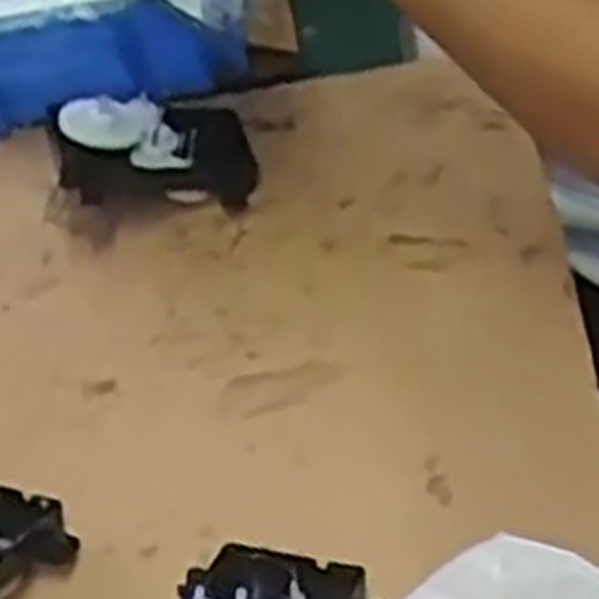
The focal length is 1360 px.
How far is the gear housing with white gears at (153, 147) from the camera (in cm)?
72.5
